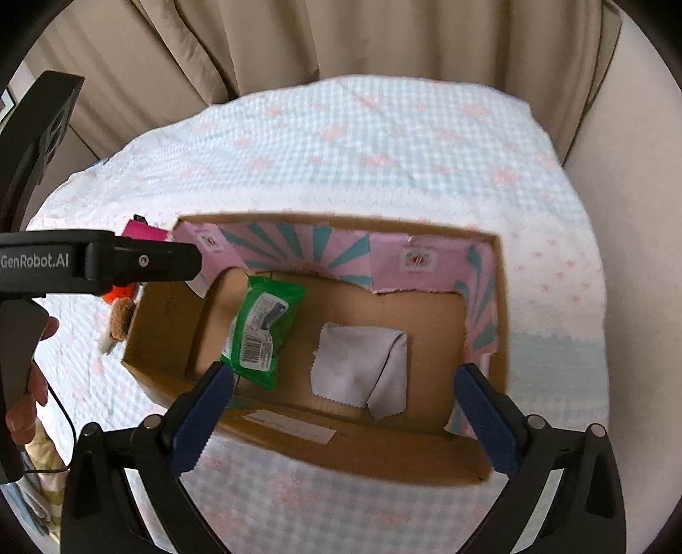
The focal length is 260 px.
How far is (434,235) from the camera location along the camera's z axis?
0.586ft

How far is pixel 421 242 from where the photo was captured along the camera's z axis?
18.7 centimetres

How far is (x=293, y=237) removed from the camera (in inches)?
8.83

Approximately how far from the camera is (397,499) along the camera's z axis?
0.18m

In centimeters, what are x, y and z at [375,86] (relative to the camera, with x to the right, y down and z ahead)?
(6.5, -40.2, 39.5)

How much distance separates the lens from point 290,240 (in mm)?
230

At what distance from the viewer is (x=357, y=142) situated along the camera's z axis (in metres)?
0.38

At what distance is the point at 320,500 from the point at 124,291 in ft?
1.36

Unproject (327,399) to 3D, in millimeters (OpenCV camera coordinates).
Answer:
(-14, 102, 230)

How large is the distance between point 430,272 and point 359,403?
0.433 ft

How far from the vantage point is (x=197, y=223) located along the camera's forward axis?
0.24 metres

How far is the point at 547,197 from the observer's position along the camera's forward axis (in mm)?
285

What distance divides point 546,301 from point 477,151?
0.26 metres

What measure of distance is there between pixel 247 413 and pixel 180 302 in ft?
0.52

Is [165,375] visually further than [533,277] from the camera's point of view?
No

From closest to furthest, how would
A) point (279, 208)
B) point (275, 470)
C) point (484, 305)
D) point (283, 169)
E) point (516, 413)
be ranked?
1. point (516, 413)
2. point (484, 305)
3. point (275, 470)
4. point (279, 208)
5. point (283, 169)

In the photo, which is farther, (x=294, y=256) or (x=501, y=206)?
(x=501, y=206)

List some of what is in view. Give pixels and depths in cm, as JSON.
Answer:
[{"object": "cloth", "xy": [362, 362], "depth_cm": 22.5}, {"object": "pack", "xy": [260, 328], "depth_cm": 23.0}]
